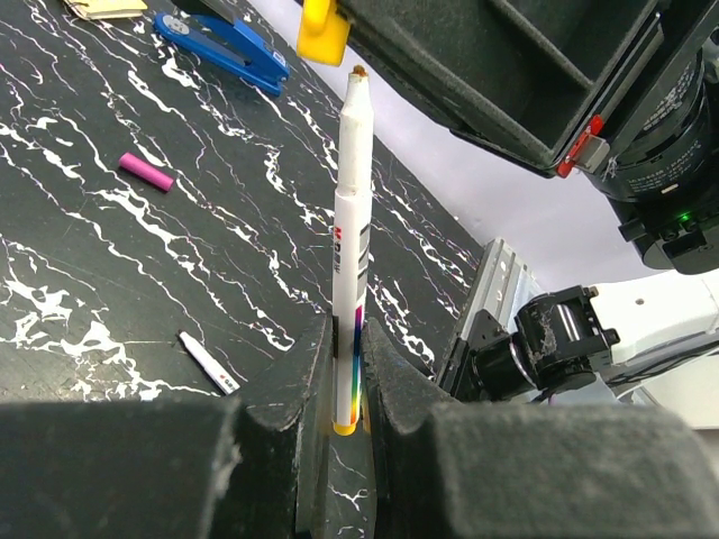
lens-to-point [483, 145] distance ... 0.155 m
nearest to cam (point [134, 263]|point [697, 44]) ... point [697, 44]
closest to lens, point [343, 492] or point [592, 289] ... point [343, 492]
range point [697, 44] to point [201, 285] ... 0.317 m
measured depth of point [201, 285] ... 0.344 m
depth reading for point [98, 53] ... 0.402 m
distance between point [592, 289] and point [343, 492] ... 0.282 m
